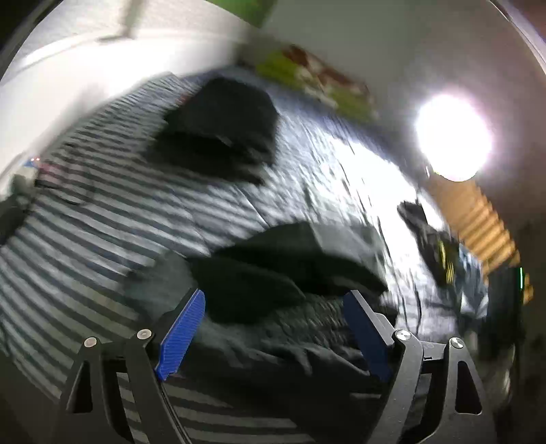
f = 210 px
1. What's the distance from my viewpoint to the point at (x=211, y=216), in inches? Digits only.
11.0
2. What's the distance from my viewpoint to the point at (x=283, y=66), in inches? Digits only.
47.2
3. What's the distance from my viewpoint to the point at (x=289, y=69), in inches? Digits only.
47.6
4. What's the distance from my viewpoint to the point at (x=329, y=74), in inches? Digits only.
47.7
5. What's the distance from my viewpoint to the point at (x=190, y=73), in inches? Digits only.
30.9
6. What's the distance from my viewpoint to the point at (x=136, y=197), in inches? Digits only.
9.6
